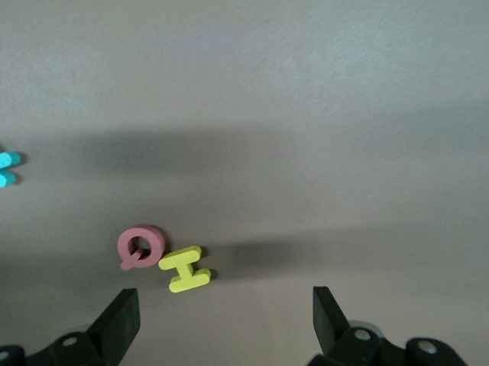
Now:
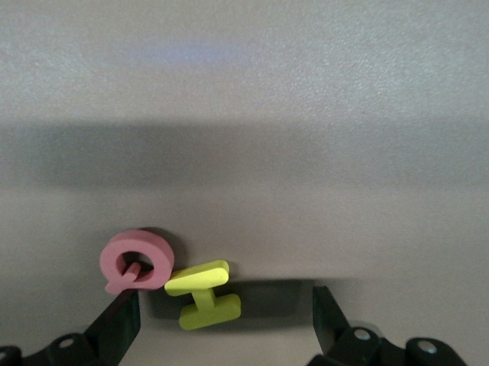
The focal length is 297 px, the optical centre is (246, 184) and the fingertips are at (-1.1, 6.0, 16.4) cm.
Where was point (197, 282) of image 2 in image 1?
[179, 260]
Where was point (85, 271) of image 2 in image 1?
[108, 251]
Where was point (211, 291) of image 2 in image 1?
[189, 266]
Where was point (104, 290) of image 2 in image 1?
[119, 266]
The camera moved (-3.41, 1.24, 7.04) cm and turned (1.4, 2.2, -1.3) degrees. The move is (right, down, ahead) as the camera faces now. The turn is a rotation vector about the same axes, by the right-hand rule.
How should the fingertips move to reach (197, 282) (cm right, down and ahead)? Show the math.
In image 1: (179, 260)
Lens distortion: small
With the camera's turn undone = (179, 260) rotated by (-1.4, -2.2, 1.3) degrees = (165, 267)
Shift in x = 165 - 197 = -32 px
Pixels from centre = 165 - 246 = -81 px
Depth = (focal length · move right - pixels from centre · move ahead) / shift = (297 · (-3.41) - (-81) · 7.04) / (-32) = (-1012.77 - (-570.24)) / (-32) = -442.53 / (-32) = 13.8 cm
Right of the camera = (x - centre x) · depth / focal length = (197 - 246) · 13.8 / 297 = -2.3 cm
Down from the camera = (y - centre y) · depth / focal length = (282 - 184) · 13.8 / 297 = 4.6 cm
Offset = (right, down, depth) - fingertips = (-2.3, 4.6, 13.8) - (-1.1, 6.0, 16.4) = (-1.2, -1.4, -2.6) cm
If I closed now, would that point be between the fingertips? maybe
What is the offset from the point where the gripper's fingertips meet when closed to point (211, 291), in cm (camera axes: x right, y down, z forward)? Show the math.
In image 1: (189, 266)
Lens distortion: small
With the camera's turn undone = (189, 266) rotated by (-1.4, -2.2, 1.3) degrees = (175, 273)
Shift in x = 175 - 211 = -36 px
Pixels from centre = 175 - 246 = -71 px
Depth = (focal length · move right - pixels from centre · move ahead) / shift = (297 · (-3.41) - (-71) · 7.04) / (-36) = (-1012.77 - (-499.84)) / (-36) = -512.93 / (-36) = 14.2 cm
Right of the camera = (x - centre x) · depth / focal length = (211 - 246) · 14.2 / 297 = -1.7 cm
Down from the camera = (y - centre y) · depth / focal length = (291 - 184) · 14.2 / 297 = 5.1 cm
Offset = (right, down, depth) - fingertips = (-1.7, 5.1, 14.2) - (-1.1, 6.0, 16.4) = (-0.6, -0.9, -2.2) cm
If I closed now, would that point be between the fingertips? maybe
